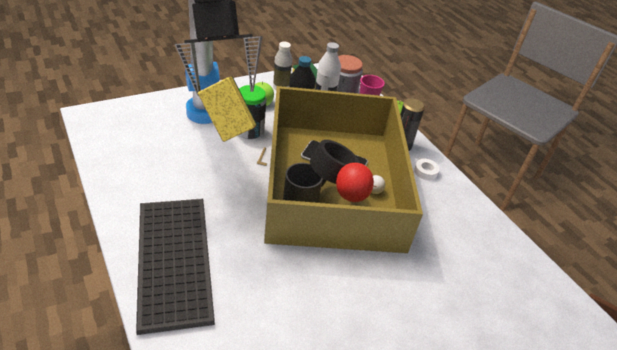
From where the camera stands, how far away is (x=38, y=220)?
219.5 centimetres

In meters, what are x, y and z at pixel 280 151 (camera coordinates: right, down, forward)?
(-0.068, -0.058, 1.249)

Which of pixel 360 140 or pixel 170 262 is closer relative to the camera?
pixel 170 262

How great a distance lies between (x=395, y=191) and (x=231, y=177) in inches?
14.86

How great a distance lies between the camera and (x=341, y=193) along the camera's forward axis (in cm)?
101.4

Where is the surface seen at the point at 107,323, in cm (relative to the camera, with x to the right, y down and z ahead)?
(-74.2, 54.9, 187.8)

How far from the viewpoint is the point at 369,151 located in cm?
128.6

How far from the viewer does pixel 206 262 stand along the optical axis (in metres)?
0.967

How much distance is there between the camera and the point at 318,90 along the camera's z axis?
1.253 meters

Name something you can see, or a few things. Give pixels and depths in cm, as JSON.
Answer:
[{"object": "bottle", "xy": [328, 69], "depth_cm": 131.3}, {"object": "mug", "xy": [303, 179], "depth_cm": 112.9}, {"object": "sponge", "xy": [227, 108], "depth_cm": 94.5}]

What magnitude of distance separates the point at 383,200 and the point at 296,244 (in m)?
0.247

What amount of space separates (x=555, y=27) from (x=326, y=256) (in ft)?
6.433

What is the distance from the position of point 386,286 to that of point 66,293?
146.5 centimetres

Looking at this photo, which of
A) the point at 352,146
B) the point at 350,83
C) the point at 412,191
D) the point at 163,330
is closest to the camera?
the point at 163,330

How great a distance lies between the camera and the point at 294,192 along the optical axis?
1.058 metres

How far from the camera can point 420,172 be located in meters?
1.229

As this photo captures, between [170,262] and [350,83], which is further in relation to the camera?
[350,83]

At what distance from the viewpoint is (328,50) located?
4.256 feet
